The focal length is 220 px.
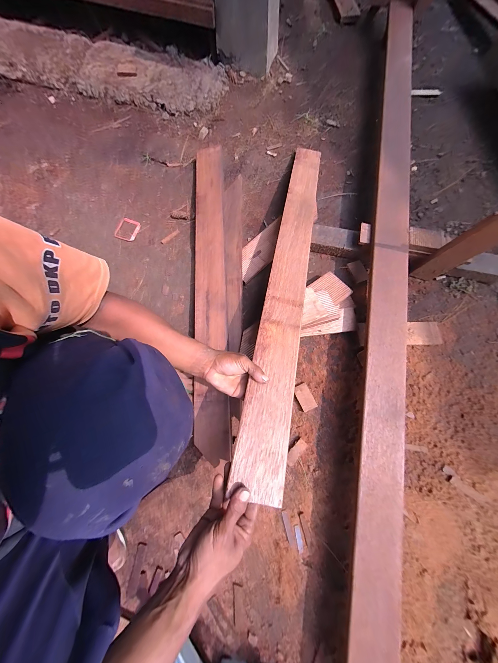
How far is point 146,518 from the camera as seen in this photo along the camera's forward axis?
48.6cm

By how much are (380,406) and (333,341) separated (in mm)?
193

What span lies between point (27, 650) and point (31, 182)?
1.155 metres

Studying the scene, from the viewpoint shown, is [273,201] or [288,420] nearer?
[288,420]

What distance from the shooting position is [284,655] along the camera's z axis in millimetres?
412

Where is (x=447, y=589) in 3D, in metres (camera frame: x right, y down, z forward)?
(0.406, 0.529, 0.444)

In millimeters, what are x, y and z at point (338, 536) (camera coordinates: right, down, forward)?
(195, 445, 471)

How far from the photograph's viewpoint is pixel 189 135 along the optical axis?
792 millimetres

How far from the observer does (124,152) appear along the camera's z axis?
0.802m

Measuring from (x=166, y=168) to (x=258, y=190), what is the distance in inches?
13.53

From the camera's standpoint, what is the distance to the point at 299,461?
0.515 meters

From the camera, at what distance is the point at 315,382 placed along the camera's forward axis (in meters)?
0.564

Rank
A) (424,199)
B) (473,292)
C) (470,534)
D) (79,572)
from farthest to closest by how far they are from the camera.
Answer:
(424,199), (473,292), (470,534), (79,572)

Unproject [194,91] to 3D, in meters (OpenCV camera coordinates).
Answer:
(-0.202, -0.900, 0.810)

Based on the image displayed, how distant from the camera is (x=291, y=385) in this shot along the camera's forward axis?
40.5 cm

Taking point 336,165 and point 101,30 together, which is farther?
point 101,30

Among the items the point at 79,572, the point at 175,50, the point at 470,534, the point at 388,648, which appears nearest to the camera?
the point at 79,572

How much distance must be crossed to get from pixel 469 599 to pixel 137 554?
2.271 feet

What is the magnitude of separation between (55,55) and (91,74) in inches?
6.67

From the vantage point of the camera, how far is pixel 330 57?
34.47 inches

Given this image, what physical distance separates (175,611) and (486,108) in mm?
1582

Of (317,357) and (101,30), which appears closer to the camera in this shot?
(317,357)

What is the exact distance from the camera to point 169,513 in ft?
1.613
